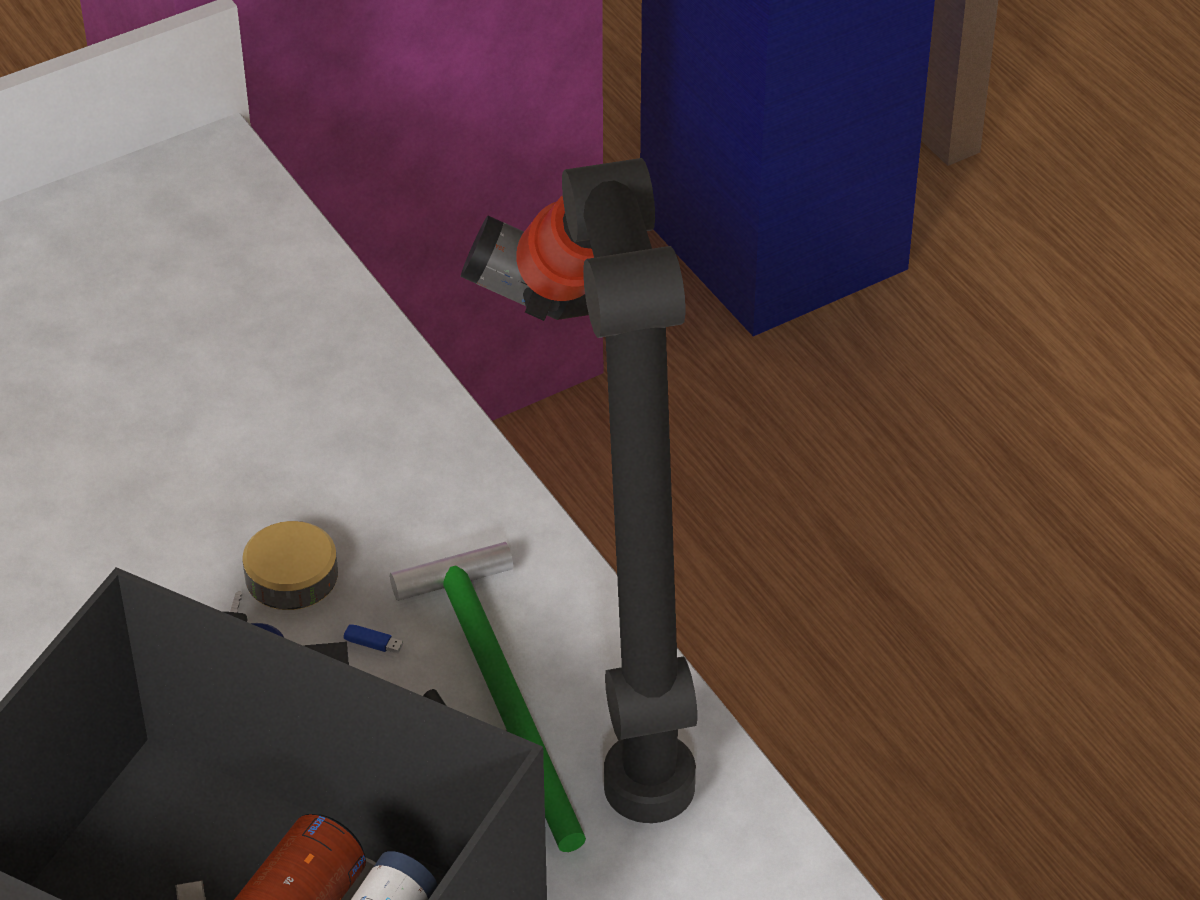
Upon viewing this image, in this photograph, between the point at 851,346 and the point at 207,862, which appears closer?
the point at 207,862

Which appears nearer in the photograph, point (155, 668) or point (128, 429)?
point (155, 668)

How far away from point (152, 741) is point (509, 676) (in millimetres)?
316

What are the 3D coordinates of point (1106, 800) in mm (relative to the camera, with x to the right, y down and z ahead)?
(631, 437, 3686)

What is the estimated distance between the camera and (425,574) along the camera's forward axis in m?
2.683

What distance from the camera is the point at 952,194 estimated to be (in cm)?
447.8

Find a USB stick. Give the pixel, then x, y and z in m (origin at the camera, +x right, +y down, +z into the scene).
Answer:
[372,639], at (-0.204, 0.170, 2.650)

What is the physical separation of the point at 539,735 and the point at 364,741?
0.679 ft

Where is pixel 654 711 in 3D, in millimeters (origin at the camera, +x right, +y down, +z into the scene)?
(45, 215, 2427)

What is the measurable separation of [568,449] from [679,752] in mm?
1605

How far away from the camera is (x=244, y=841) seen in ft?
8.216

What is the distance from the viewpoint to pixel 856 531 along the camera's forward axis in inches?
157.51

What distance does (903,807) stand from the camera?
12.071 feet

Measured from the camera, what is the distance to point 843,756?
373.5 cm

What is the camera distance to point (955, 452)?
4.103 meters

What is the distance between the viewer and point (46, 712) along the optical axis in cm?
239.4

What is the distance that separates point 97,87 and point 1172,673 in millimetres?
1621

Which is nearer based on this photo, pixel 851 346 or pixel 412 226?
pixel 412 226
